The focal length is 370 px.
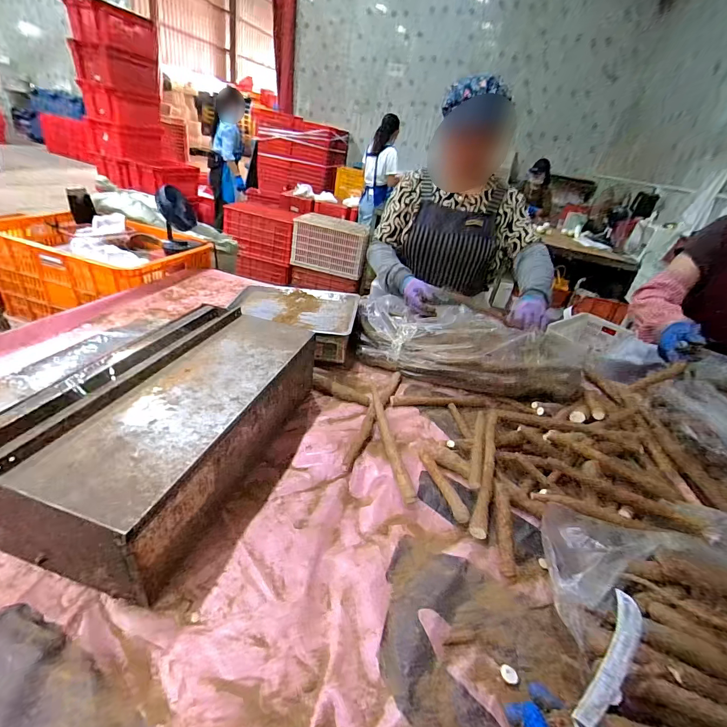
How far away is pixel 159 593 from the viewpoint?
18.36 inches

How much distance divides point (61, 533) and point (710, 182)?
8.245ft

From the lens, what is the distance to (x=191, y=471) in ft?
1.500

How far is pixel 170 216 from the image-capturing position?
122.9cm

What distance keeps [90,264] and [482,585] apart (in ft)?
4.297

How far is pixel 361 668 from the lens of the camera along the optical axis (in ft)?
1.423

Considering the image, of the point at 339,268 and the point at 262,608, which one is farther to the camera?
the point at 339,268

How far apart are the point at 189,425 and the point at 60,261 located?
1.036m

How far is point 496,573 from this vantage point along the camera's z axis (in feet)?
1.805

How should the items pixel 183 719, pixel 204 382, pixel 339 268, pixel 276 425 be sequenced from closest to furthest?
pixel 183 719 → pixel 204 382 → pixel 276 425 → pixel 339 268

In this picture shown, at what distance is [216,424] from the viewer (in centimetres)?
51.5

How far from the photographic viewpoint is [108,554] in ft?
1.295

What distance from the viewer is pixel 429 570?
542 millimetres

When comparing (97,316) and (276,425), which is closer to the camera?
(276,425)

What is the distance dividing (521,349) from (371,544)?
0.543 m

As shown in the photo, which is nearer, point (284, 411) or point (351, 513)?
point (351, 513)

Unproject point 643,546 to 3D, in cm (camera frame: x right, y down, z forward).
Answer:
(37.6, 24.5, 49.7)

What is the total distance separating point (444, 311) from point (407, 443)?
513 millimetres

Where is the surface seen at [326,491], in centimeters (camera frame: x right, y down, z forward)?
(-6.2, 21.9, 63.1)

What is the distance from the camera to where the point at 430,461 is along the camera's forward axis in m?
0.693

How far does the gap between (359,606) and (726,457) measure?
0.717m

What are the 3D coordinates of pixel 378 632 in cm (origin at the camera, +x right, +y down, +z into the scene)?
(1.9, 33.7, 46.4)

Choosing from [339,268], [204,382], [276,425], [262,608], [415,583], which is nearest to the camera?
[262,608]
